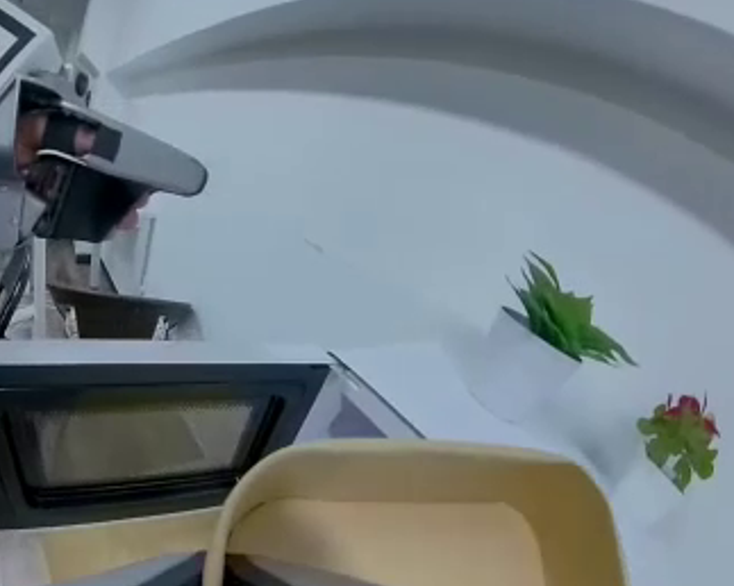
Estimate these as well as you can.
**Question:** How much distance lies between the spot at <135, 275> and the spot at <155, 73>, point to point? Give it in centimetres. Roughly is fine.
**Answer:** 110 centimetres

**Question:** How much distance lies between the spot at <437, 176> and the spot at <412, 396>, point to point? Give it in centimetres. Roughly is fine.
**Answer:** 44 centimetres

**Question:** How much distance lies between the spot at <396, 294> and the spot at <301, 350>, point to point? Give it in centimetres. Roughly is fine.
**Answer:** 38 centimetres

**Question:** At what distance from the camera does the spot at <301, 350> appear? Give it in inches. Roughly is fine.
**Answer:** 13 inches

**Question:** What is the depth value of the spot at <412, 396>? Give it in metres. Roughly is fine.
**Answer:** 0.35 metres

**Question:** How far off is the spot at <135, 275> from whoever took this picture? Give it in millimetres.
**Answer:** 1488 millimetres

